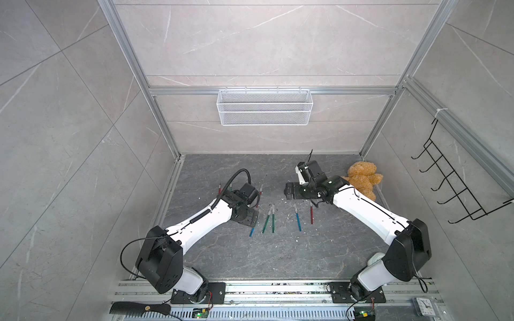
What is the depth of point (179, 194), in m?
1.050
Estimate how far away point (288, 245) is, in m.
0.871
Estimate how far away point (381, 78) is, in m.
0.911
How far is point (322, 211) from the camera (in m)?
0.979
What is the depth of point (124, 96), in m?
0.810
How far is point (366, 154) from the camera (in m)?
1.260
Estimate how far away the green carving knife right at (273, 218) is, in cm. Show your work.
Endpoints: (273, 204), (273, 232)
Actual size: about 13.8 cm
Size in the image = 232 - 204 = 28 px
Focal length: about 200 px
Depth = focal length * actual size / size in the image = 200 * 13.8 / 28 = 98.6 cm
